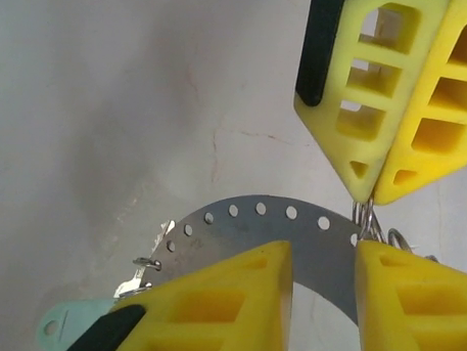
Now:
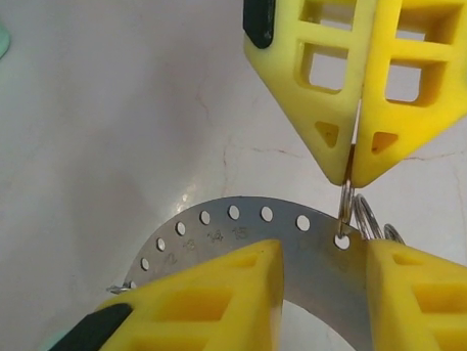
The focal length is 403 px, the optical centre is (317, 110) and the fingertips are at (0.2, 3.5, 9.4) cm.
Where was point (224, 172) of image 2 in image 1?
[214, 154]
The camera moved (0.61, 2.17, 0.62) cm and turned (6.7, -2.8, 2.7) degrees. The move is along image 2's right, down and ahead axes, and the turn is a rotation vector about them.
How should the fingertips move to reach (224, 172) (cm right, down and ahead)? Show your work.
Match in image 1: (214, 154)
Lens distortion: small
Without the rotation = (214, 154) rotated by (-6.7, 2.8, -2.7) degrees = (236, 206)
Shift in y = 206 - 172 = 34 px
Pixels from centre = 206 - 110 = 96 px
Depth = (focal length * move down - pixels from centre * move ahead) / shift = (403 * 2.17 - 96 * 0.62) / 34 = (874.51 - 59.52) / 34 = 814.99 / 34 = 24.0 cm
Right of the camera = (x - centre x) * depth / focal length = (224 - 317) * 24.0 / 403 = -5.5 cm
Down from the camera = (y - centre y) * depth / focal length = (172 - 110) * 24.0 / 403 = 3.7 cm
From the fingertips = (right, down, depth) - fingertips = (-5.5, 3.7, 24.0) - (0.2, 3.5, 9.4) = (-5.7, 0.2, 14.6) cm
If I closed now, would that point be between the fingertips? no
